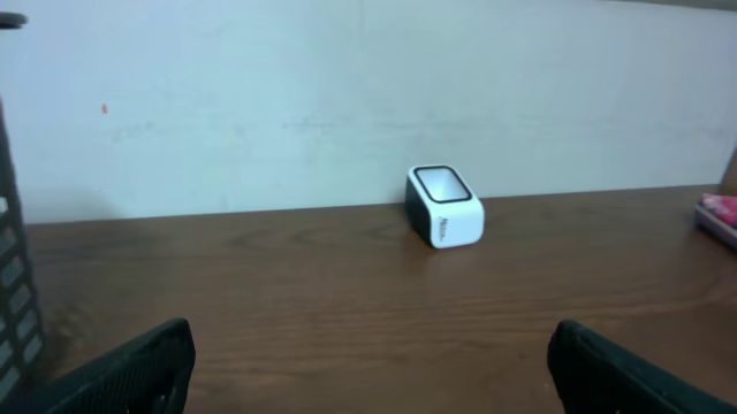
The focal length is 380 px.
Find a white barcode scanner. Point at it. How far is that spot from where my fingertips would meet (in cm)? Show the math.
Where the fingertips would meet: pixel (367, 340), depth ≈ 9.5 cm
White barcode scanner: pixel (443, 206), depth ≈ 52.2 cm
Ahead = object depth - fingertip depth = 52.2 - 9.5 = 42.7 cm
Right of the fingertips ≈ 10.2 cm
Down from the fingertips ≈ -3.6 cm
Total distance = sqrt(ahead^2 + right^2 + down^2) = sqrt(42.7^2 + 10.2^2 + (-3.6)^2) = 44.0 cm
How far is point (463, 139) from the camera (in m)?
0.65
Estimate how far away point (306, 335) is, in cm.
37.5
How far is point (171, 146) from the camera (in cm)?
54.5
